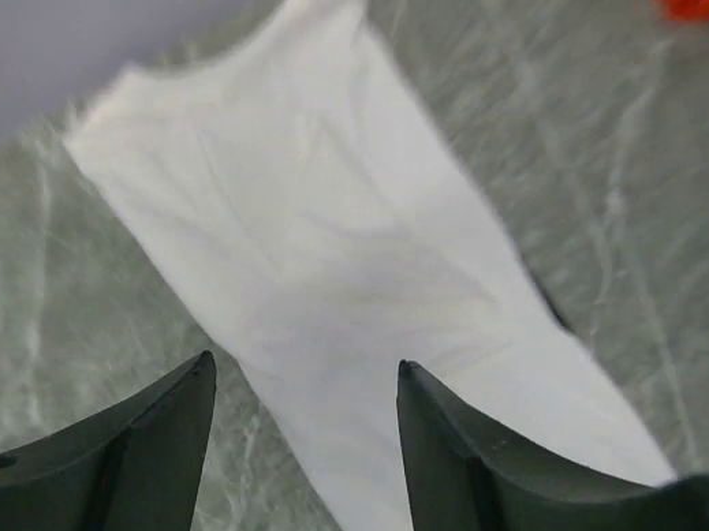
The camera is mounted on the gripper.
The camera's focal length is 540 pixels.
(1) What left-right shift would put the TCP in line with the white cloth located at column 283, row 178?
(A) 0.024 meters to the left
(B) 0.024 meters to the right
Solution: (A) 0.024 meters to the left
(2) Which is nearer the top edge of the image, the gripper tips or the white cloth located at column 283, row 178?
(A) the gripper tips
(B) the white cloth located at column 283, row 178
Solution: (B) the white cloth located at column 283, row 178
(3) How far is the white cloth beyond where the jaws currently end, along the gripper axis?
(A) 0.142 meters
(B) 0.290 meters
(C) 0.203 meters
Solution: (C) 0.203 meters
